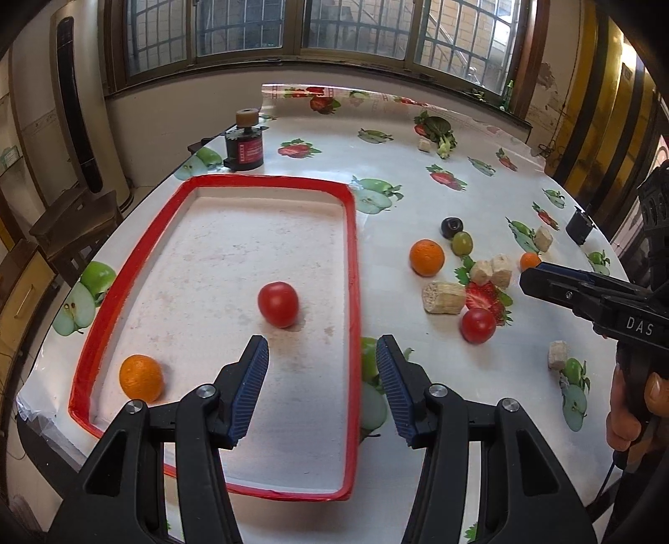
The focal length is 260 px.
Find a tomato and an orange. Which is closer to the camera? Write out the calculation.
Tomato: pixel (278, 304), depth ≈ 18.1 cm
Orange: pixel (141, 378), depth ≈ 12.8 cm
Depths: 12.8 < 18.1
Closer: orange
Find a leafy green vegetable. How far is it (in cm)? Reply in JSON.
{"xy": [443, 134], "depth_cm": 50.0}
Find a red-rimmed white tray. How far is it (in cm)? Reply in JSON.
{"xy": [353, 268], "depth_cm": 21.0}
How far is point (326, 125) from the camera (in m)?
0.51
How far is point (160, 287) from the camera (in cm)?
20.7
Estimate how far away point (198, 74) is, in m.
1.01
